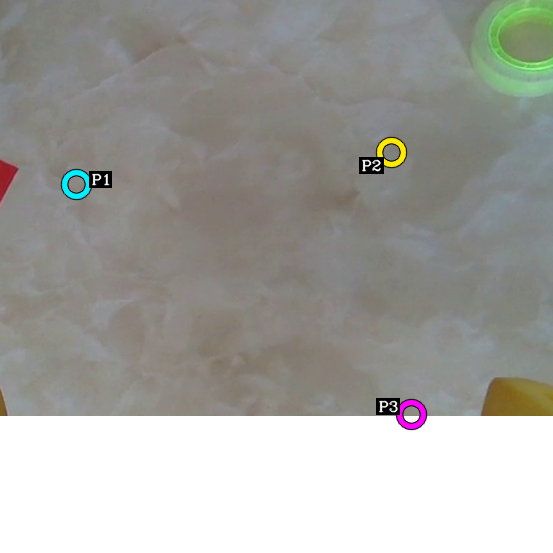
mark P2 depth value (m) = 0.223
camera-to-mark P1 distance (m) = 0.255
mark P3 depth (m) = 0.190
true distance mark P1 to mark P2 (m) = 0.162
